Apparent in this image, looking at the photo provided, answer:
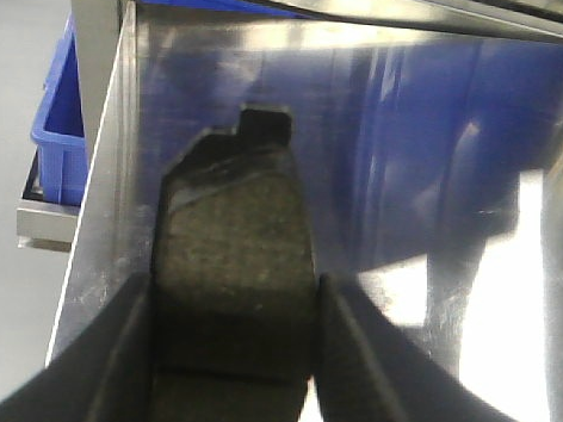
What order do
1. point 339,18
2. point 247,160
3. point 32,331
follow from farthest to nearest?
point 32,331, point 339,18, point 247,160

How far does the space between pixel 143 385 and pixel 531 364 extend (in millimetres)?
342

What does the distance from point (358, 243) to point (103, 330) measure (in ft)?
1.10

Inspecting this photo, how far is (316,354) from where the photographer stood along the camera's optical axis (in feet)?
0.34

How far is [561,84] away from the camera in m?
0.61

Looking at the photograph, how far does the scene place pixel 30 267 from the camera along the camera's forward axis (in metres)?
1.25

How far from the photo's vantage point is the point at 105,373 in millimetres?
81

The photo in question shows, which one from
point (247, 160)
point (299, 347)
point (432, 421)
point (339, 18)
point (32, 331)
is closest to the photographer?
point (432, 421)

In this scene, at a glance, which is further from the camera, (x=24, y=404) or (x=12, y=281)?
(x=12, y=281)

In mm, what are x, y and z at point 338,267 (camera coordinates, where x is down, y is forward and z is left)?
(36, 390, -36)

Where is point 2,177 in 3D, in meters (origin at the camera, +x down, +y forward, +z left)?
(-0.081, 1.382, 0.670)

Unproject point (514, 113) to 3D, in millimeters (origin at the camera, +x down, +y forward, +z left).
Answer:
(-91, 561, -215)

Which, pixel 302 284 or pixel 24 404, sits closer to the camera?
pixel 24 404

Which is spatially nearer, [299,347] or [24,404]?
[24,404]

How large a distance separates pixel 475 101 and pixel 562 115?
0.09m

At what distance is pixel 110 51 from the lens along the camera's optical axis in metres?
0.61

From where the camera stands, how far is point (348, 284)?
0.11m

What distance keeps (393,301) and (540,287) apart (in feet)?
0.37

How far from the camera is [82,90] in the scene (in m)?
0.65

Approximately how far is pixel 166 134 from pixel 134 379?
381 mm

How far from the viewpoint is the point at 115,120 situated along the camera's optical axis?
45.8cm

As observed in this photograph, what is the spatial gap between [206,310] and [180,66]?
1.472ft

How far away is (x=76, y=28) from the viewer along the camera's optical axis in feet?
1.91
